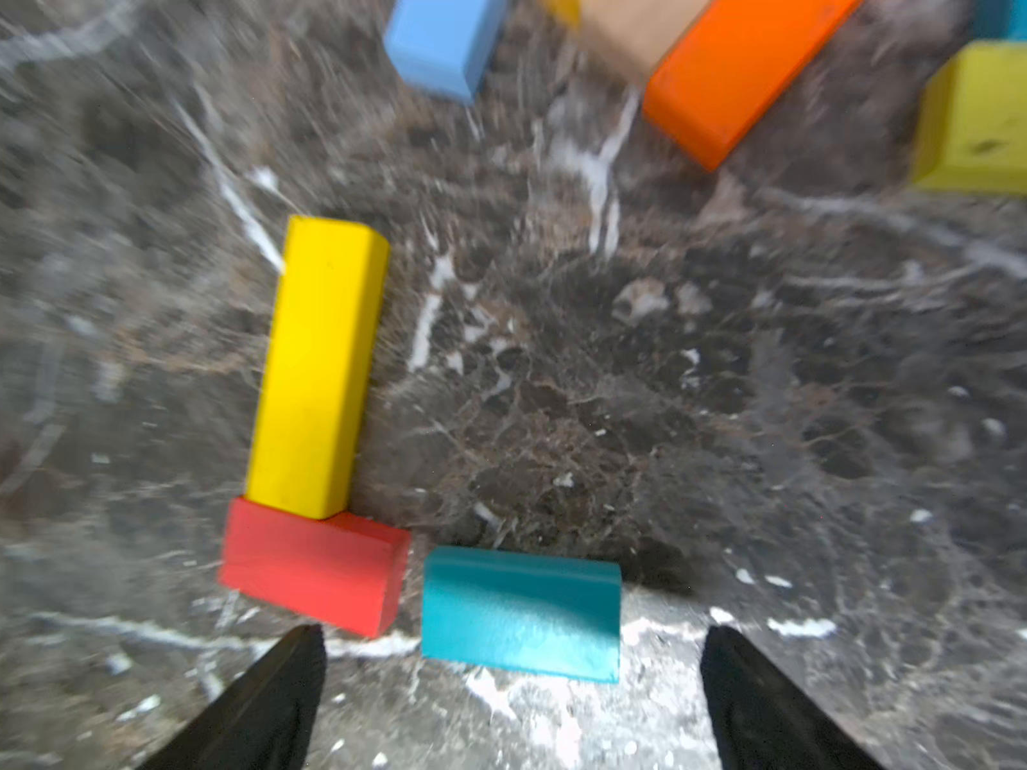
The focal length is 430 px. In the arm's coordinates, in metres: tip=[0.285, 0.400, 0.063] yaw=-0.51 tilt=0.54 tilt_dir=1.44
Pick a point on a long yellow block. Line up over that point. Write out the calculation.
Long yellow block: at (330, 295)
Spot straight below the gripper: (534, 588)
Offset right in the image: about -0.067 m
Offset up in the image: about 0.081 m
Image right, in the arm's axes = (cos(yaw), sin(yaw)) = (cos(-0.51), sin(-0.51)) = (0.873, -0.488)
Image up, in the arm's axes = (-sin(yaw), cos(yaw)) = (0.488, 0.873)
Move = offset right * image right + offset up * image up = -0.067 * (0.873, -0.488) + 0.081 * (0.488, 0.873) = (-0.019, 0.103) m
New position = tip + move = (0.285, 0.400) + (-0.019, 0.103) = (0.266, 0.503) m
Length of the move = sqrt((-0.019)^2 + 0.103^2) = 0.105 m
Lined up before moving (within 0.02 m)? 0.105 >= 0.02, so no
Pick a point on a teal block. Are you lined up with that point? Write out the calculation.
Teal block: at (513, 611)
Spot straight below the gripper: (534, 588)
Offset right in the image: about -0.006 m
Offset up in the image: about -0.007 m
Image right, in the arm's axes = (cos(yaw), sin(yaw)) = (cos(-0.51), sin(-0.51)) = (0.873, -0.488)
Image up, in the arm's axes = (-sin(yaw), cos(yaw)) = (0.488, 0.873)
Move = offset right * image right + offset up * image up = -0.006 * (0.873, -0.488) + (-0.007) * (0.488, 0.873) = (-0.009, -0.003) m
New position = tip + move = (0.285, 0.400) + (-0.009, -0.003) = (0.276, 0.397) m
Length of the move = sqrt((-0.009)^2 + (-0.003)^2) = 0.009 m
Lined up (within 0.02 m)? 0.009 < 0.02, so yes
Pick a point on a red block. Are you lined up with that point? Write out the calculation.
Red block: at (325, 568)
Spot straight below the gripper: (534, 588)
Offset right in the image: about -0.068 m
Offset up in the image: about 0.000 m
Image right, in the arm's axes = (cos(yaw), sin(yaw)) = (cos(-0.51), sin(-0.51)) = (0.873, -0.488)
Image up, in the arm's axes = (-sin(yaw), cos(yaw)) = (0.488, 0.873)
Move = offset right * image right + offset up * image up = -0.068 * (0.873, -0.488) + 0.000 * (0.488, 0.873) = (-0.059, 0.033) m
New position = tip + move = (0.285, 0.400) + (-0.059, 0.033) = (0.226, 0.433) m
Length of the move = sqrt((-0.059)^2 + 0.033^2) = 0.068 m
Lined up (within 0.02 m)? 0.068 >= 0.02, so no
